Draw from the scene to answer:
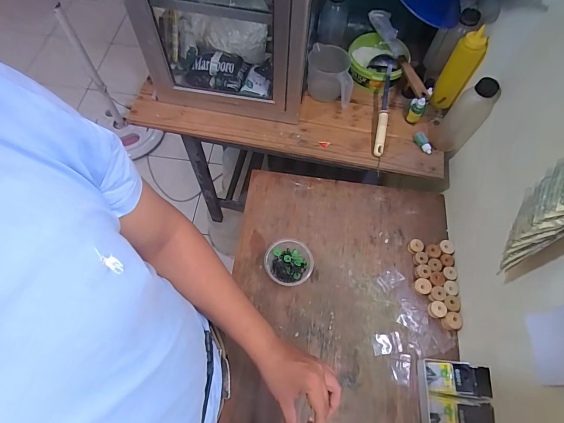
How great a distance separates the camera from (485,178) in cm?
78.0

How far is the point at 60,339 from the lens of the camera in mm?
209

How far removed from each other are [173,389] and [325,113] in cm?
72.0

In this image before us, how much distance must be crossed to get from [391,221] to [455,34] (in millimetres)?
482

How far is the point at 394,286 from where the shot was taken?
751 millimetres

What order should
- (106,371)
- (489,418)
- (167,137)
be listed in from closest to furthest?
(106,371), (489,418), (167,137)

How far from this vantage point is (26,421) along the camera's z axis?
0.186 m

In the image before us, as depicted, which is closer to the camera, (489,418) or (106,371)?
(106,371)

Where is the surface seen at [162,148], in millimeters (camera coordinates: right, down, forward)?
(-596, -315, 1683)

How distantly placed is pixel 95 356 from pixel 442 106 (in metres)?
0.902

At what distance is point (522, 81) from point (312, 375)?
65.5 centimetres

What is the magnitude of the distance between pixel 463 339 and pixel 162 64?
865mm

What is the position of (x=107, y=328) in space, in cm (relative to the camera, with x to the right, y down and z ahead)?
(-12.6, 8.5, 24.4)

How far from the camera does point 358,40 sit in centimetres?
92.2

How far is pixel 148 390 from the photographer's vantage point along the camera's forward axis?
0.289 metres

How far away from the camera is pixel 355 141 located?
2.711ft

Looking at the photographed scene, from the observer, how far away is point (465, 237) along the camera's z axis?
822mm

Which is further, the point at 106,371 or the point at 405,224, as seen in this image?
the point at 405,224

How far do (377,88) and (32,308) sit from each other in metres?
0.873

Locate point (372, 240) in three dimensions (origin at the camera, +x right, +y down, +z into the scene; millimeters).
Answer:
(214, 69, 799)

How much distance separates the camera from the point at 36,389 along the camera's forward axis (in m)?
0.192

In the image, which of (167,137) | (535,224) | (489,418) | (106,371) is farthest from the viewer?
(167,137)

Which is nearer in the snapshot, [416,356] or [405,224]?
[416,356]
